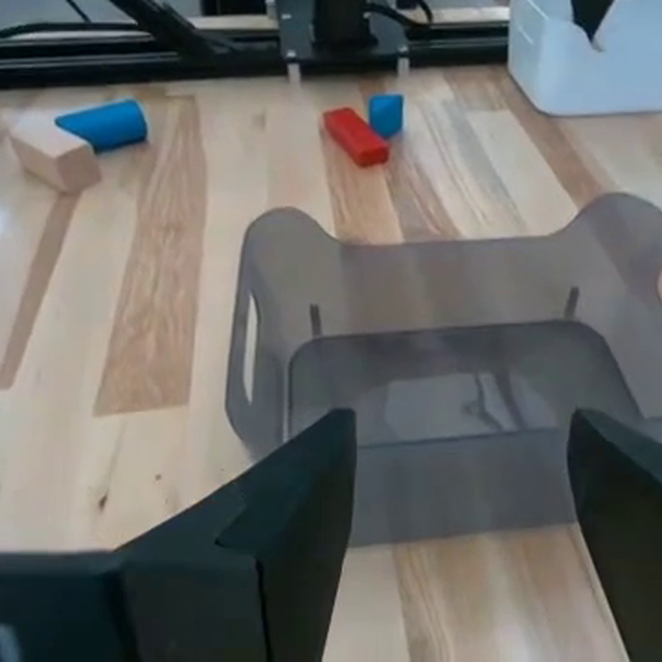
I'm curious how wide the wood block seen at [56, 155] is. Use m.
0.036 m
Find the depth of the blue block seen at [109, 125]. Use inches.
17.9 in
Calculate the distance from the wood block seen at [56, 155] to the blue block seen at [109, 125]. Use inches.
2.3 in
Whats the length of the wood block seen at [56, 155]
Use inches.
2.8 in
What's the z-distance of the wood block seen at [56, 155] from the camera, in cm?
40.9 cm
